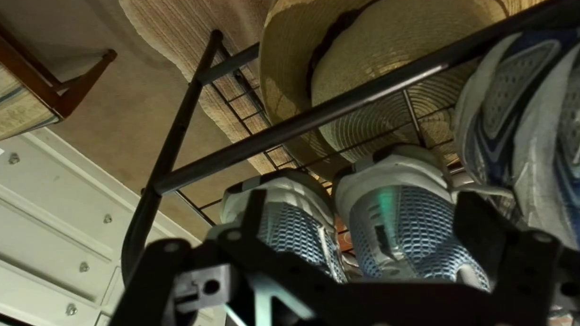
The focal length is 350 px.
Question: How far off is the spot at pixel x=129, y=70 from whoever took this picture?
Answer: It's about 135 cm away.

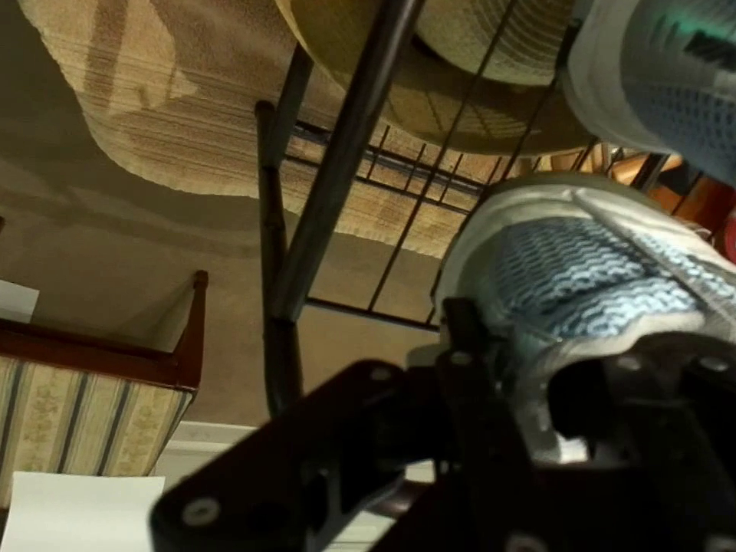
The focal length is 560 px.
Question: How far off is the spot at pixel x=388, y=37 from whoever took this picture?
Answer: It's about 19 cm away.

